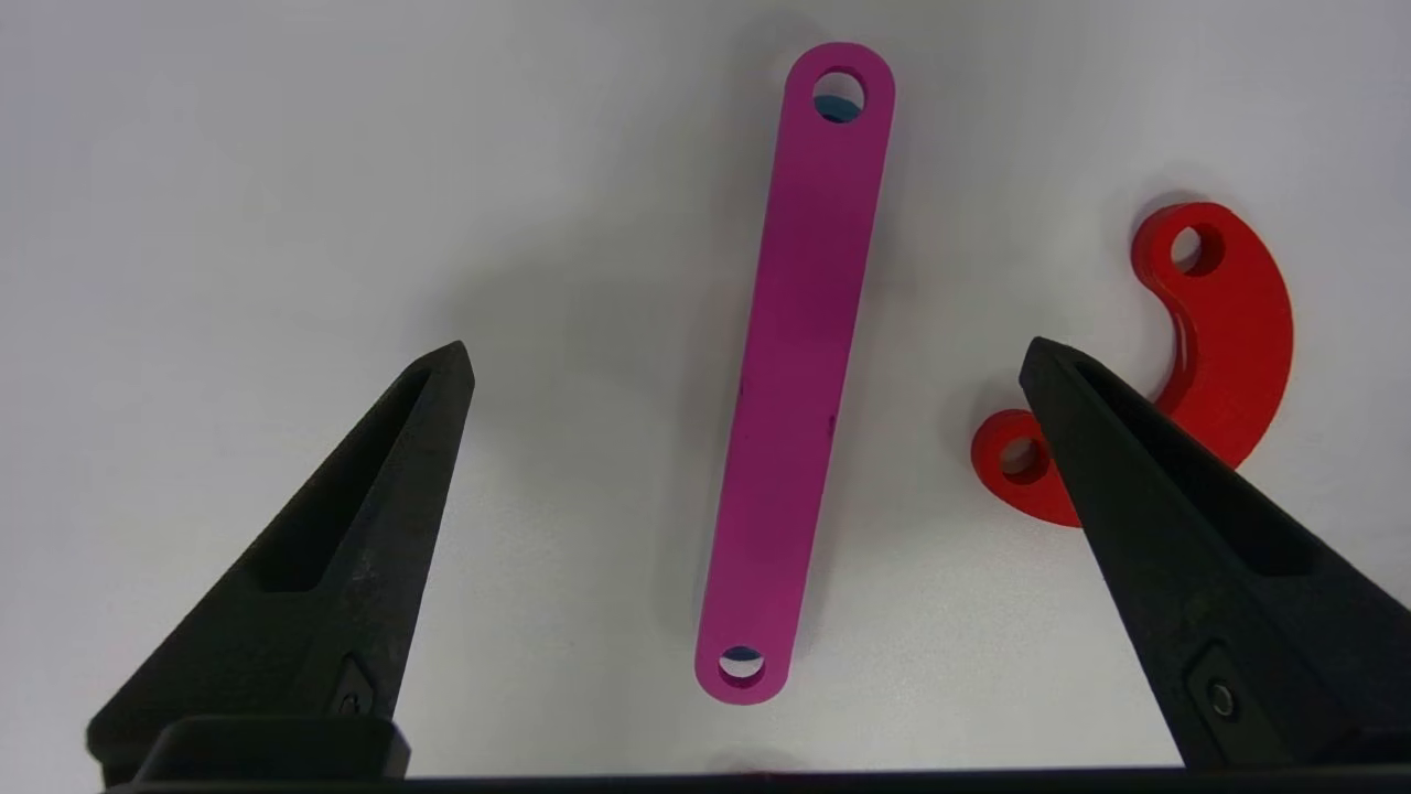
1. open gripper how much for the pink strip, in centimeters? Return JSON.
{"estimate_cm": 2.0}
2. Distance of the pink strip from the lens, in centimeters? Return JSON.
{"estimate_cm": 13.2}
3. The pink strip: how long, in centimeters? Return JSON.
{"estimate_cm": 13.1}
